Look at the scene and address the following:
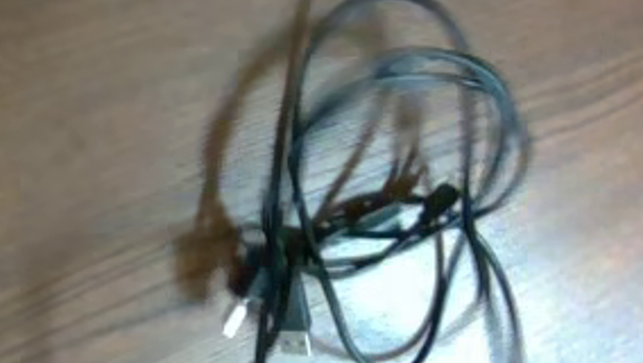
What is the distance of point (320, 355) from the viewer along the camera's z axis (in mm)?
319

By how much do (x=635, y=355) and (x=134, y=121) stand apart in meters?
0.34

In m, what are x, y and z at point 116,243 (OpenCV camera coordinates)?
(-0.073, 0.022, 0.256)

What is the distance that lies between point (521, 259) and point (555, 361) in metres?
0.07

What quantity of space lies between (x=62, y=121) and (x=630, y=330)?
35.2cm

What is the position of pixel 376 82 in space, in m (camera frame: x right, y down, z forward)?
(0.021, -0.040, 0.320)

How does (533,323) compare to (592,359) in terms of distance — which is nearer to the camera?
(533,323)

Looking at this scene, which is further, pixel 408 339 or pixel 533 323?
pixel 533 323

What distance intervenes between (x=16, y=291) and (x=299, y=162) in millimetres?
123

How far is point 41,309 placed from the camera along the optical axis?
24.1 centimetres

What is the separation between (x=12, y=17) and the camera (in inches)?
8.88

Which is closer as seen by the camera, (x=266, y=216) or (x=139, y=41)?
(x=139, y=41)

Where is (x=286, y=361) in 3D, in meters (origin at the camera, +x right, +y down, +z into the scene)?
(-0.015, 0.076, 0.309)

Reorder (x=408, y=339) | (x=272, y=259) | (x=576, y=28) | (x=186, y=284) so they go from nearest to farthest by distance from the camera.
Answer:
(x=186, y=284) → (x=272, y=259) → (x=408, y=339) → (x=576, y=28)

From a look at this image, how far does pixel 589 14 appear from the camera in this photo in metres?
0.40

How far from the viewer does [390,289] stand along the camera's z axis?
0.34 metres

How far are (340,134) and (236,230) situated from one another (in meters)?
0.06

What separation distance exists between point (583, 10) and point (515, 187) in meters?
0.09

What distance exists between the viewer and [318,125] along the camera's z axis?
30.4 cm

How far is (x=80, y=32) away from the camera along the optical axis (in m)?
0.24

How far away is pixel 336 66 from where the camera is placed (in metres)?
0.31

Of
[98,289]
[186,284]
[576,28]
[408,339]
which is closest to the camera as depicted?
[98,289]

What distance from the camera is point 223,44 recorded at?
27.3 cm
